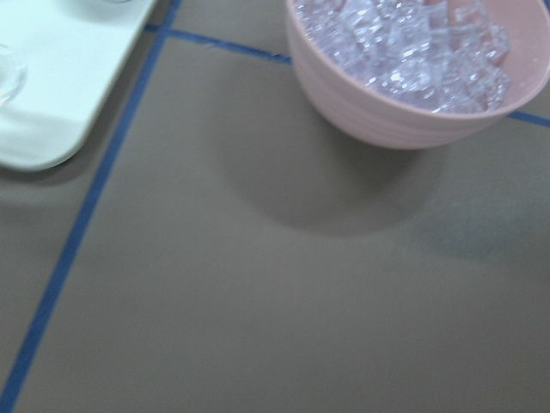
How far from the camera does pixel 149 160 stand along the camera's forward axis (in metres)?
0.31

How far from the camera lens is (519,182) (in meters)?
0.35

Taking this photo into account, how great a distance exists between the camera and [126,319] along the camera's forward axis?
261 mm

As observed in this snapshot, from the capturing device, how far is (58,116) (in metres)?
0.31

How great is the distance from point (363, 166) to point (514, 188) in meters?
0.14

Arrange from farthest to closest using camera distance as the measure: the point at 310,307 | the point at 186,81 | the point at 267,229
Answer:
the point at 186,81, the point at 267,229, the point at 310,307

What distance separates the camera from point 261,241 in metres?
0.30

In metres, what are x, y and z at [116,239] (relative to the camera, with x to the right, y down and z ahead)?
(-0.112, 0.022, 0.281)

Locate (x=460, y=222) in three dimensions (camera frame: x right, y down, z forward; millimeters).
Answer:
(152, 11, 329)

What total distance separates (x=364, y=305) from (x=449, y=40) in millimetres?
223

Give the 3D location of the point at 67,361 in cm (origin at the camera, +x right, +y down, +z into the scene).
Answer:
(-12.8, 9.4, 24.6)

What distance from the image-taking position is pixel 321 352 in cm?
26.9

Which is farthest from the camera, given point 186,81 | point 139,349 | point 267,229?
point 186,81

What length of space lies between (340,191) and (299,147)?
0.05m

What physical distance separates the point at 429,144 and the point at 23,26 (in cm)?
35.3

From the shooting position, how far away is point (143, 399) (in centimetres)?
24.3

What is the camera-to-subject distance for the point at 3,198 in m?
0.28

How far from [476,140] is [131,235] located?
31.0cm

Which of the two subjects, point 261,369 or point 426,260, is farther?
point 426,260

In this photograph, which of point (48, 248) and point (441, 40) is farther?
point (441, 40)

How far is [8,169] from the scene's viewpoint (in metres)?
0.29

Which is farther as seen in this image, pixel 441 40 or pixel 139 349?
pixel 441 40

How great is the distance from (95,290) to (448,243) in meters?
0.26
